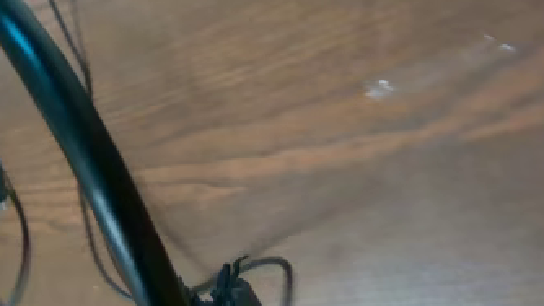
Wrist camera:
- farther of point (523, 241) and point (197, 246): point (197, 246)
- distance from camera to point (450, 82): 32.6 cm
- point (350, 267) distance from point (523, 241): 9.6 cm
